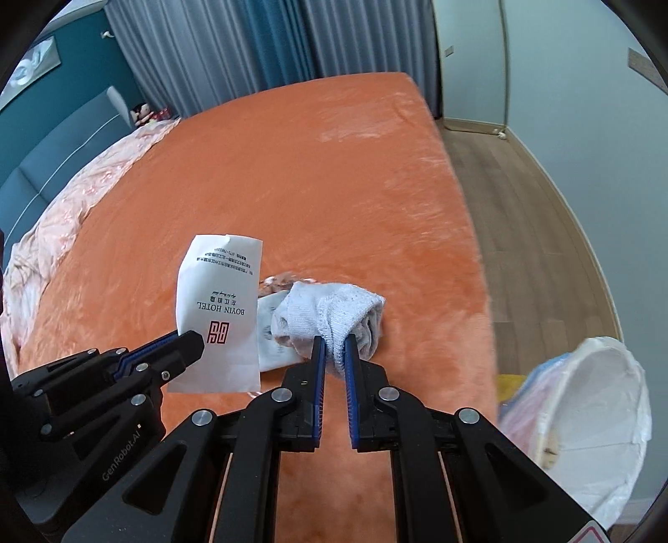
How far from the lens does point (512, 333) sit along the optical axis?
2.257 ft

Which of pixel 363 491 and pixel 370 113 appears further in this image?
pixel 370 113

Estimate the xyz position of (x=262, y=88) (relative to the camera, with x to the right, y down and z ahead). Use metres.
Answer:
(-0.535, -1.399, 1.455)

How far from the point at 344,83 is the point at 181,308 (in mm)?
1161

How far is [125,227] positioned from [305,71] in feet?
5.01

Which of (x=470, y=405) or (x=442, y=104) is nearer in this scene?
(x=470, y=405)

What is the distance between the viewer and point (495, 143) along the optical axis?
1316 mm

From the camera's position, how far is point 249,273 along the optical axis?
0.18 meters

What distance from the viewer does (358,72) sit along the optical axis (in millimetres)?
1329

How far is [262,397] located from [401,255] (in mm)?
279

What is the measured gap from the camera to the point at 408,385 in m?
0.23

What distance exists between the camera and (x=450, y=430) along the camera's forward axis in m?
0.07

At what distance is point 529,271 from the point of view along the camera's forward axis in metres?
0.79

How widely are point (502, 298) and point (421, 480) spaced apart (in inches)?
35.80

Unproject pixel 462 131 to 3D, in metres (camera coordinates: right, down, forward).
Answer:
(0.893, -1.050, 1.444)

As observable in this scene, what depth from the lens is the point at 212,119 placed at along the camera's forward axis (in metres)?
1.00

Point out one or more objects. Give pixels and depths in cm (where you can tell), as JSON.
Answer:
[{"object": "balled grey-white sock", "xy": [334, 313], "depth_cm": 12.8}, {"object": "white plastic bag", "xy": [593, 414]}, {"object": "blue headboard", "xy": [50, 155]}, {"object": "pink quilt", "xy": [75, 201]}]

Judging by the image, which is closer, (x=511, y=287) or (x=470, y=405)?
(x=470, y=405)
